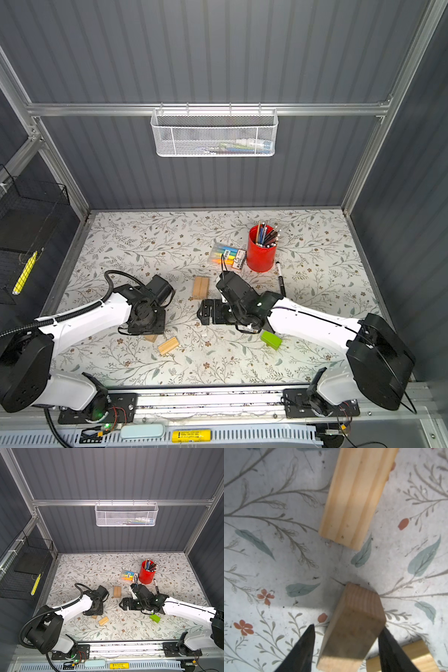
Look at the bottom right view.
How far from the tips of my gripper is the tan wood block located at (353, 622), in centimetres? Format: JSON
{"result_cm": 2.0}
